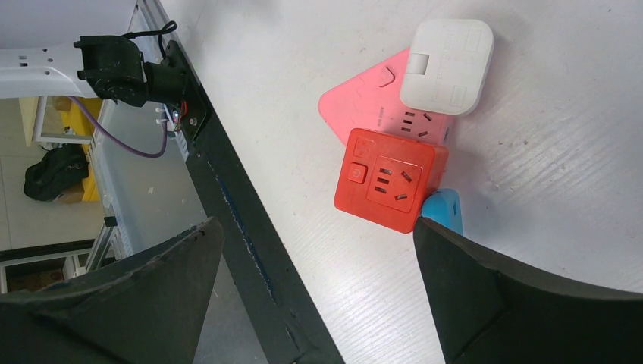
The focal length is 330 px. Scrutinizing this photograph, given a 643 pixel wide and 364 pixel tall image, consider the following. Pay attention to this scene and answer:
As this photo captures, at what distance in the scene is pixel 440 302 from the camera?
11.8cm

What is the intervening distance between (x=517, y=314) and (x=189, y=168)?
56.3 centimetres

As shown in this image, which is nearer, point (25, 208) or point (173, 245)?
point (173, 245)

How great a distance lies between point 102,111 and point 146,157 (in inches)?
12.51

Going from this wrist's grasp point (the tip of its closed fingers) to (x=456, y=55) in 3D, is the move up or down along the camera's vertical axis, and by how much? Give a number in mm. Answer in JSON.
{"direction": "up", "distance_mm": 108}

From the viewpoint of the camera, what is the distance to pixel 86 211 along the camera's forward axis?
278.1 centimetres

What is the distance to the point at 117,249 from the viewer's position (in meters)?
0.813

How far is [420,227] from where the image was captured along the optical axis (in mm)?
140

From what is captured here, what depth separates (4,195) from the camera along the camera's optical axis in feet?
8.258

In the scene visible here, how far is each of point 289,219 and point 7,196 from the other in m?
3.199

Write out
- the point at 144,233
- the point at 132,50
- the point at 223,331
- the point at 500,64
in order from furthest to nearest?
1. the point at 144,233
2. the point at 223,331
3. the point at 132,50
4. the point at 500,64

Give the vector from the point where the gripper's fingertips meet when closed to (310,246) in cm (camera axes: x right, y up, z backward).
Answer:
(-1.2, -5.4, -23.2)

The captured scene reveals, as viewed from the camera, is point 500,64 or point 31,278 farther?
point 31,278

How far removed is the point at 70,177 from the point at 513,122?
3.190 metres

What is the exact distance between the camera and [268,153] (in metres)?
0.426

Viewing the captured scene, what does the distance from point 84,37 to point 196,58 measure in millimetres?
154

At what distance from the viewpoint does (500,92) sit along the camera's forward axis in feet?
0.815

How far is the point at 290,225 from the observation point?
0.402 metres

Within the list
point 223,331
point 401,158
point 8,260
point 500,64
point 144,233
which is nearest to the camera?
point 401,158

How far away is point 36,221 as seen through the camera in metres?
2.540

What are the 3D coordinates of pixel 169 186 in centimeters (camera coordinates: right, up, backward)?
(-28.9, -0.2, -61.8)

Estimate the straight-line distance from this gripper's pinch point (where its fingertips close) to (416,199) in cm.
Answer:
8.5

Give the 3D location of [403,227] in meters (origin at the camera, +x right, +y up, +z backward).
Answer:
(0.053, -0.027, -0.212)

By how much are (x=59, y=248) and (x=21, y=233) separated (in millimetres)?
358

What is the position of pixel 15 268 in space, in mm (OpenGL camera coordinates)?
(-2092, -573, -2217)

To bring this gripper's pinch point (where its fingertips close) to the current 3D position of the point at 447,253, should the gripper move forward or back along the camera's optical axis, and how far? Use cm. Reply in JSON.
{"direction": "back", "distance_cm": 3.8}

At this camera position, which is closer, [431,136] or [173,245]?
[173,245]
